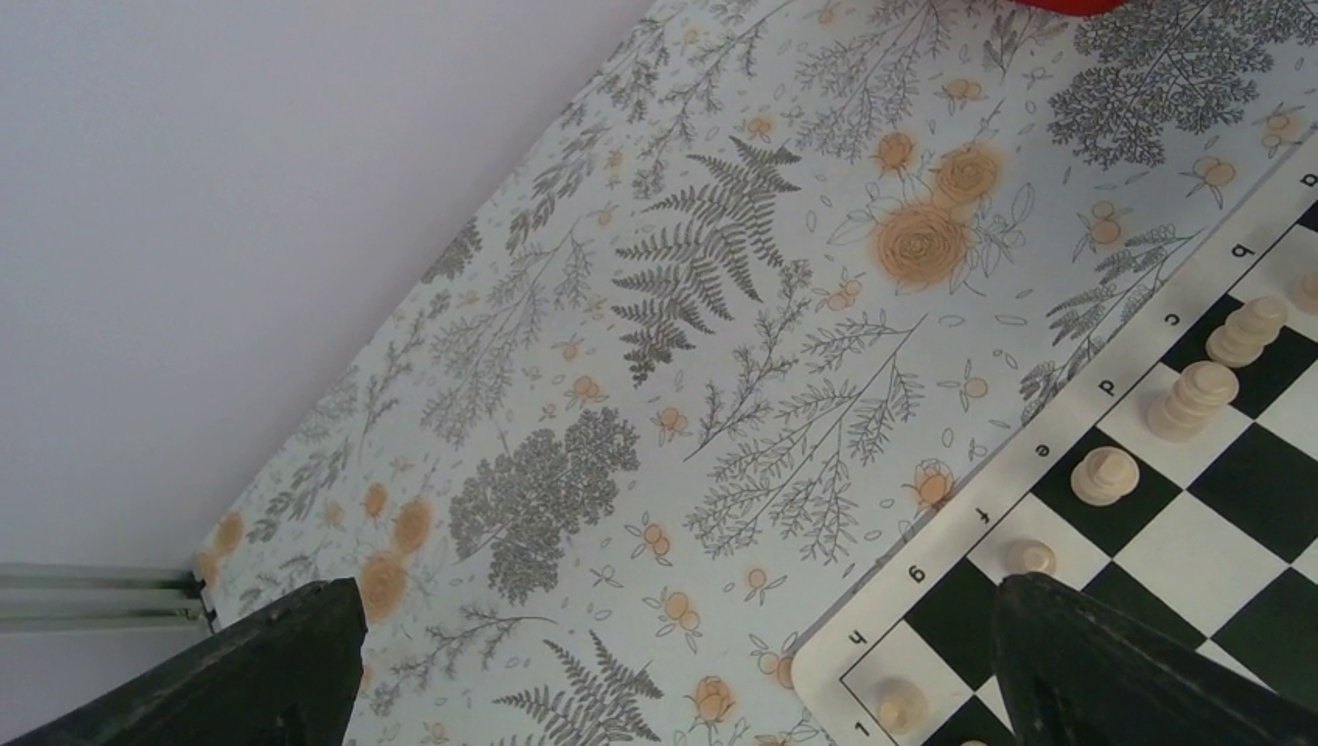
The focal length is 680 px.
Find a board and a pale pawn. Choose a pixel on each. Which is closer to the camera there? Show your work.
Board: pixel (1192, 555), depth ≈ 24.7 cm
Pale pawn: pixel (1205, 387), depth ≈ 22.2 cm
Comparison: 22.2 < 24.7
Answer: pale pawn
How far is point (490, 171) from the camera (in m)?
0.472
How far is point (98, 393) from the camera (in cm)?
39.1
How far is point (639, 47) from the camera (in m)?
0.452
